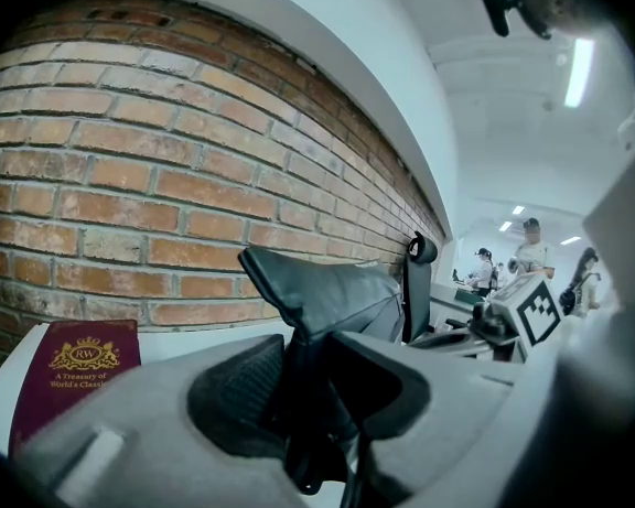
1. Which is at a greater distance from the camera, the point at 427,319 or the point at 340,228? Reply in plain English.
Of the point at 427,319 and the point at 340,228, the camera is farther from the point at 427,319.
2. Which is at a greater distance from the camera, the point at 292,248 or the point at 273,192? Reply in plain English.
Of the point at 292,248 and the point at 273,192, the camera is farther from the point at 292,248.
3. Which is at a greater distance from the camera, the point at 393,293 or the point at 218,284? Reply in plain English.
Of the point at 393,293 and the point at 218,284, the camera is farther from the point at 218,284.
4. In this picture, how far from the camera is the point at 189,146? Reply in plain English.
The estimated depth of the point at 189,146 from the camera is 0.211 meters.
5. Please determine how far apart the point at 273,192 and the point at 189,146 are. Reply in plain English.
The actual distance between the point at 273,192 and the point at 189,146 is close to 0.189 meters.
